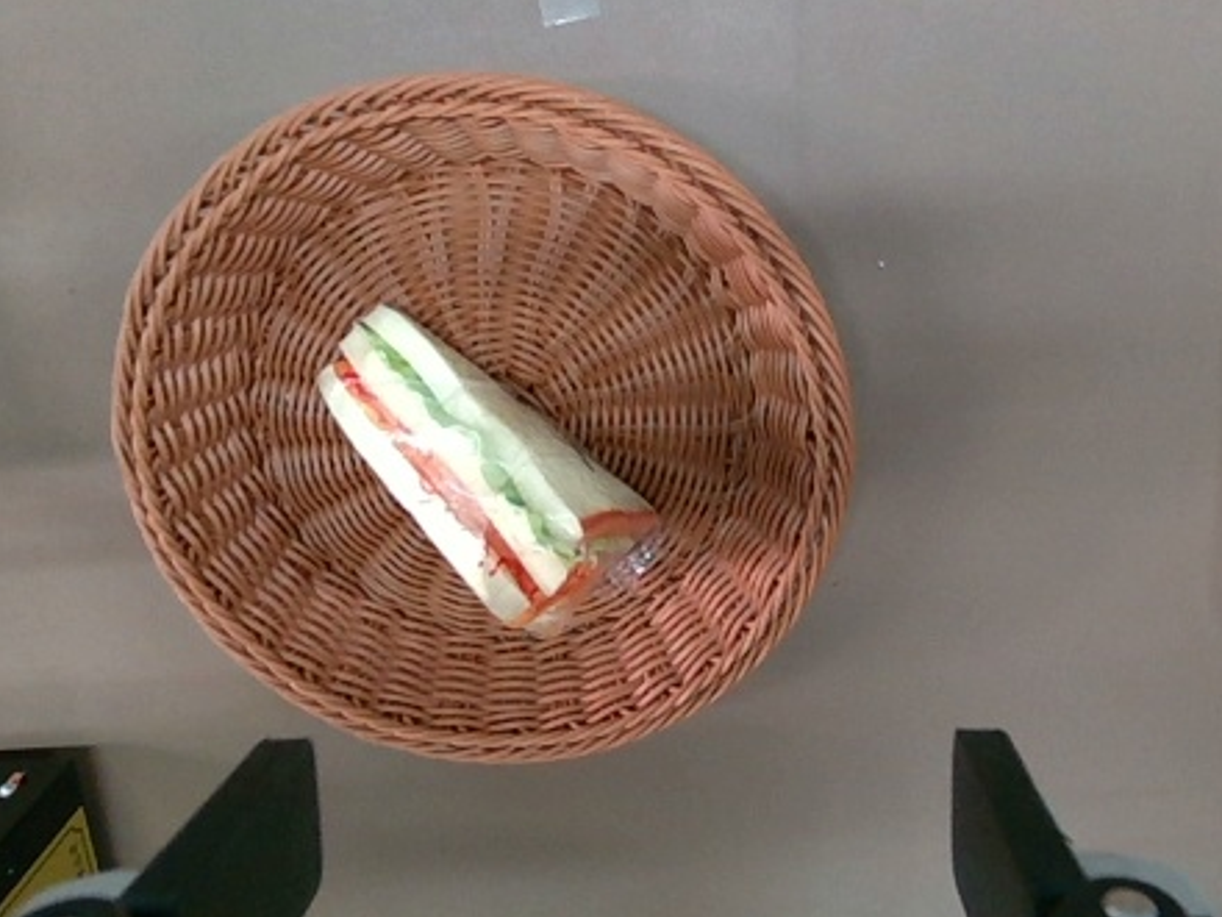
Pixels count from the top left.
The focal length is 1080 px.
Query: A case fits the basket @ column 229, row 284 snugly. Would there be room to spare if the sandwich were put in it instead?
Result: yes
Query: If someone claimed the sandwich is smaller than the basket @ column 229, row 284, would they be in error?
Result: no
